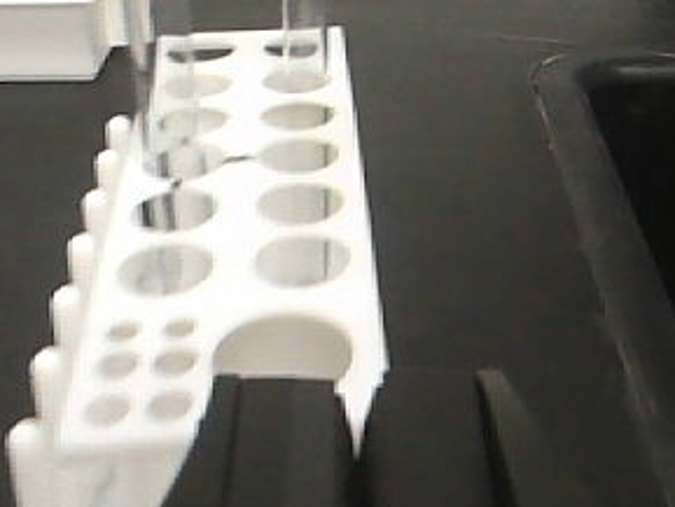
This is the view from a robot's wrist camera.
Operator: Quick one: depth of the spot at x=648, y=68?
Robot: About 62.5 cm.
Operator: Which of the spot at x=195, y=503 and the spot at x=629, y=281 is at the greater distance from the camera?
Robot: The spot at x=629, y=281, by depth.
Operator: What's the range from the camera to the spot at x=279, y=400?
Robot: 10.8 cm or so.
Operator: Looking at this photo, what's the depth of the spot at x=381, y=407?
Robot: About 11.0 cm.
Operator: I'd like to know which is nearer the camera: the spot at x=152, y=57 or the spot at x=1, y=89.
Robot: Should be the spot at x=152, y=57.
